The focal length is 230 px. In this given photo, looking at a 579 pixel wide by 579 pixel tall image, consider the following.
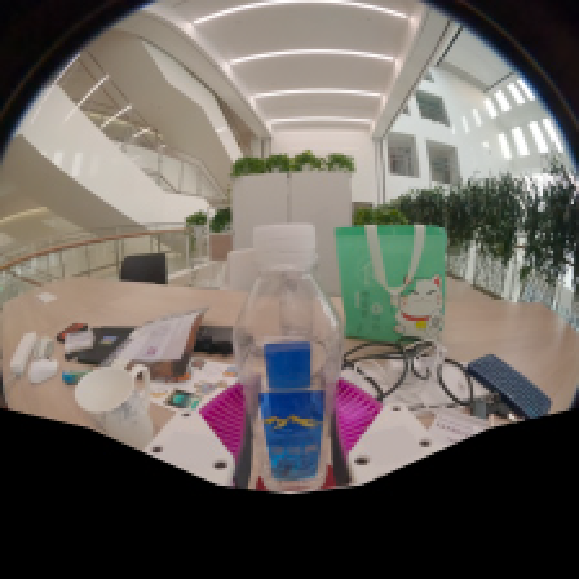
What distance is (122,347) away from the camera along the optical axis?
1.288ft

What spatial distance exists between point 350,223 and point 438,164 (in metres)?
5.052

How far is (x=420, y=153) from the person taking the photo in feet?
16.719

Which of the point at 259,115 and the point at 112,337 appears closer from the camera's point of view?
the point at 112,337

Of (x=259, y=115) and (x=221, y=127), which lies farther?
(x=259, y=115)

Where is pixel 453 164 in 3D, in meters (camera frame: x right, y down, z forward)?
(4.638, -3.538, 4.336)

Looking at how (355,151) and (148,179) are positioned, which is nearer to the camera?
(148,179)

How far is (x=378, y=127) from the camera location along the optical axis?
564.5 cm

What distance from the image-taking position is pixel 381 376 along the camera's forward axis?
0.348 meters

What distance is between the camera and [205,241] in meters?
3.218

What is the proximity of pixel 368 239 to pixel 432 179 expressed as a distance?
6.840 metres

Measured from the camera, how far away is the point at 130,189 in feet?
9.847

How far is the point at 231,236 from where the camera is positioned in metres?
3.033

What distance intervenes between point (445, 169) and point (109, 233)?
26.947 ft

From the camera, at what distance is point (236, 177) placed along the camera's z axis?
2732mm

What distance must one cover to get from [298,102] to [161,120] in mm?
4199

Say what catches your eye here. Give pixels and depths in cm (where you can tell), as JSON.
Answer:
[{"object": "dark tablet", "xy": [513, 386]}, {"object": "white cup", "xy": [112, 391], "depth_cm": 18.5}, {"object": "green bag", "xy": [394, 280], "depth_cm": 43.2}, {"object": "clear plastic water bottle", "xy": [288, 337]}, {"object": "pale table", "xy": [505, 332]}]

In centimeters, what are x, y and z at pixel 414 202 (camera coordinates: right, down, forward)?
(236.8, -163.1, 362.2)
